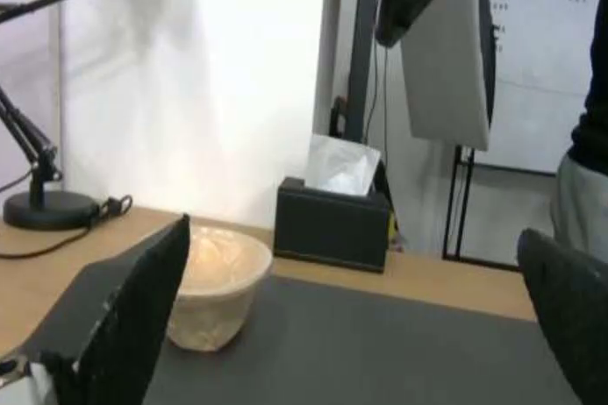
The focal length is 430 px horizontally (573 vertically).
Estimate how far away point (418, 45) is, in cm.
186.3
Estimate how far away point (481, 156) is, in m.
2.612
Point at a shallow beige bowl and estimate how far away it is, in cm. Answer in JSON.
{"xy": [217, 296], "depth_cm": 40.1}
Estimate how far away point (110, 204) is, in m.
0.802
